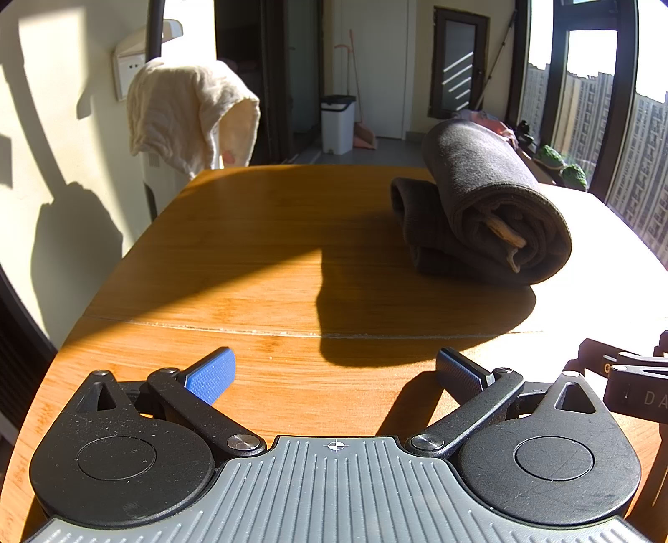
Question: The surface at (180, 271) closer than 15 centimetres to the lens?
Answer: No.

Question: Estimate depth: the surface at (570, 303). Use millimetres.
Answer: 187

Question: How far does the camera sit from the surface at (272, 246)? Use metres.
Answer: 0.237

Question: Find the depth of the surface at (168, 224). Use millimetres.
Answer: 272

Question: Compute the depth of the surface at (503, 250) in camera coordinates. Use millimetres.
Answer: 180

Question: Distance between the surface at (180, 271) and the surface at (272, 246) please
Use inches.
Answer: 2.9

